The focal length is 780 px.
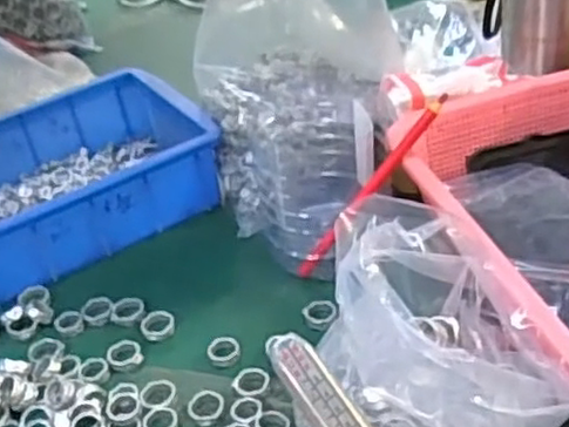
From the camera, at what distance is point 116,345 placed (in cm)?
54.1

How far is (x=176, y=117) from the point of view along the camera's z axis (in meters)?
0.703

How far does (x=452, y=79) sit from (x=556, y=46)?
3.90 inches

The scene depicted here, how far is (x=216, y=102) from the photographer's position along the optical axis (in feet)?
2.114

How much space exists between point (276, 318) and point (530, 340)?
0.201m

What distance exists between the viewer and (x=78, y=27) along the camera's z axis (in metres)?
0.990

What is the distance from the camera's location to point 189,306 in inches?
22.87

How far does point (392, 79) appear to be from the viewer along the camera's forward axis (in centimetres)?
62.9

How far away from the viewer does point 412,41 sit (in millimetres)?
727

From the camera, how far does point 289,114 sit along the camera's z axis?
0.636 m

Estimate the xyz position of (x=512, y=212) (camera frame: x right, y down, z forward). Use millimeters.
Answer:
(159, 1, 546)

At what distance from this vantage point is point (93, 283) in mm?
609

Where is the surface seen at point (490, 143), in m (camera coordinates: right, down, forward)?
(0.162, -0.053, 0.616)

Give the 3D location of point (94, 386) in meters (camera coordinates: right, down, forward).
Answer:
(-0.124, 0.114, 0.508)

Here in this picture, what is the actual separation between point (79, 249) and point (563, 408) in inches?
15.49

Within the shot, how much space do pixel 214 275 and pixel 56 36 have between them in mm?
491
